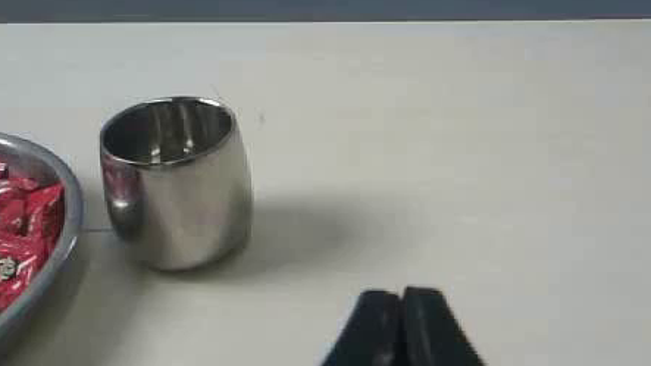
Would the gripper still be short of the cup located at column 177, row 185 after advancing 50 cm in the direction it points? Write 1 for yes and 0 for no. 0
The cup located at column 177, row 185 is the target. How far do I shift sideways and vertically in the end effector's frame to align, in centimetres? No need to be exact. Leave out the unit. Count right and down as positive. -11, 7
